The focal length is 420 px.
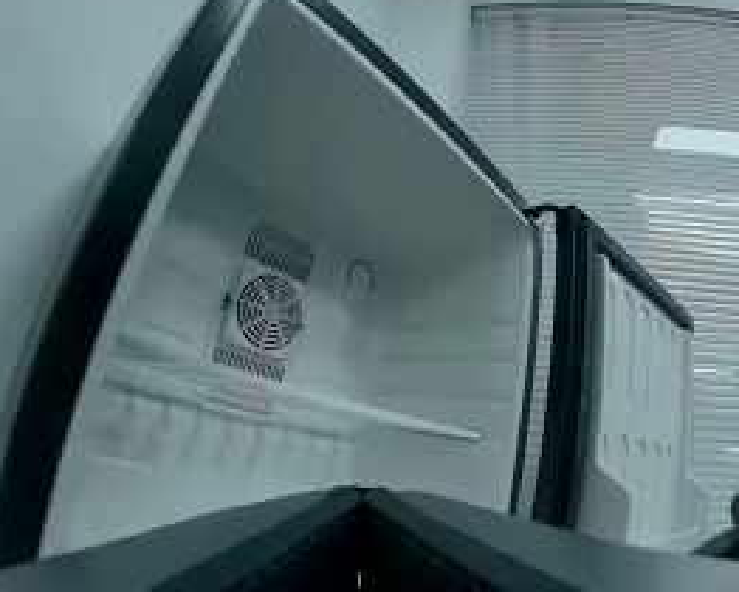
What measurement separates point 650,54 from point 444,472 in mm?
1370

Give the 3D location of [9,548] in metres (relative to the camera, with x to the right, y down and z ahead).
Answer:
(-0.139, 0.101, 0.122)

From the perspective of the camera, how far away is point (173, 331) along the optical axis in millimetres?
383

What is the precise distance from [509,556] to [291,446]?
42.5cm

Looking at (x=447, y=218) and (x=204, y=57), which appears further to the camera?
(x=447, y=218)

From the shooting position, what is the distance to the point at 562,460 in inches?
14.74

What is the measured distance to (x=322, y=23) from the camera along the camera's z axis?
0.875 ft

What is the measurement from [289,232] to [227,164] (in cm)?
10.8

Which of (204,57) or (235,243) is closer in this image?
(204,57)

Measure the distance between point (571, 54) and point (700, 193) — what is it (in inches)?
22.82

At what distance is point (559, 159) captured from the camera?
1080 mm

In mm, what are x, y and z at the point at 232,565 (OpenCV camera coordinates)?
(-25, 51, 71)

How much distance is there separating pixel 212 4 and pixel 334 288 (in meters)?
0.363

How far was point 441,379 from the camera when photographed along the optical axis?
48.0 cm

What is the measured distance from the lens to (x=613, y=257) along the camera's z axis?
48.0cm

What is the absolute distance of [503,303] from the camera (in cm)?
46.2

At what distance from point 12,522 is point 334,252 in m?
0.445

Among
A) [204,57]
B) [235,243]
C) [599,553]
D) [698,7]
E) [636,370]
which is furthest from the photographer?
[698,7]

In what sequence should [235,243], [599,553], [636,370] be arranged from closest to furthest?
[599,553], [235,243], [636,370]

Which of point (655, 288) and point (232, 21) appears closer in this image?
point (232, 21)

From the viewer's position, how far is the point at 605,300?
1.413ft

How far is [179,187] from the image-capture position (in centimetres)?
39.7

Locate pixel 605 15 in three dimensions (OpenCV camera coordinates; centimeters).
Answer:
(78.5, -91.7, 114.3)
